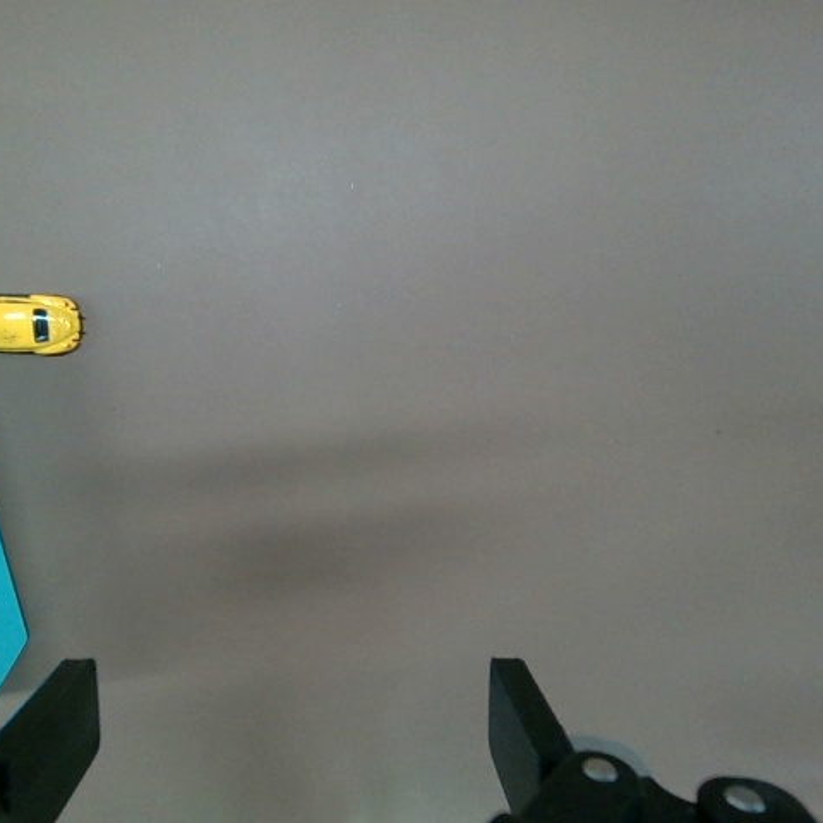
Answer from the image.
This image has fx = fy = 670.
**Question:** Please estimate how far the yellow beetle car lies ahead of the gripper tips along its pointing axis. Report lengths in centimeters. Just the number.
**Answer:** 35.8

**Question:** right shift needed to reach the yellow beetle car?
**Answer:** No

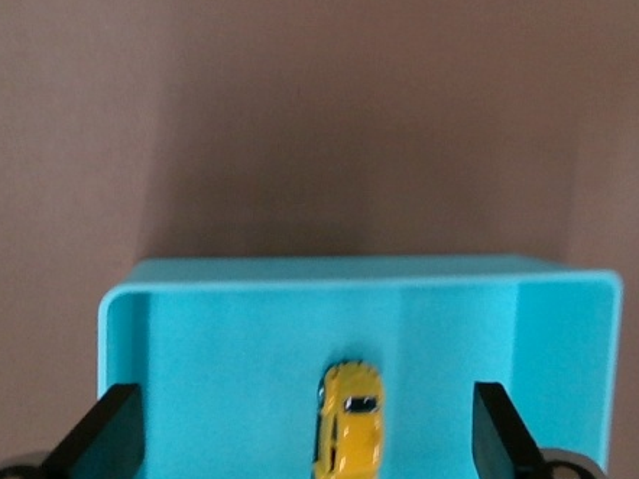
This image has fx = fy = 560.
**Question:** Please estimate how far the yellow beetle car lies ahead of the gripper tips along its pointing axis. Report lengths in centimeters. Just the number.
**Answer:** 21.3

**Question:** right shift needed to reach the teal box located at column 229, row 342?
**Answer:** No

